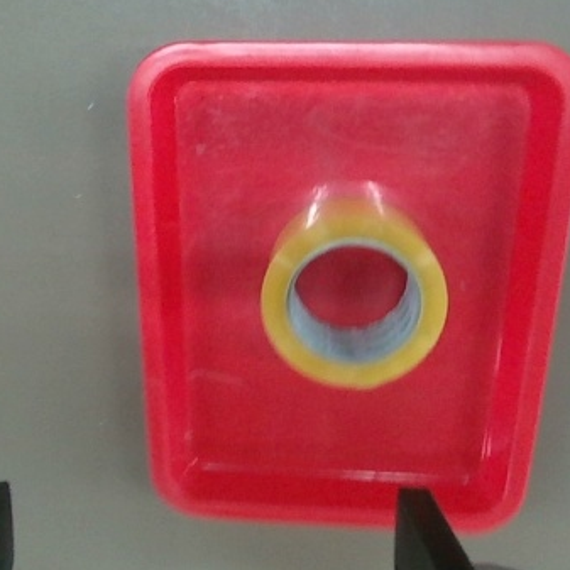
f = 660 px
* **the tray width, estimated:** 26.4cm
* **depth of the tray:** 43.1cm
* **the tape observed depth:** 44.8cm
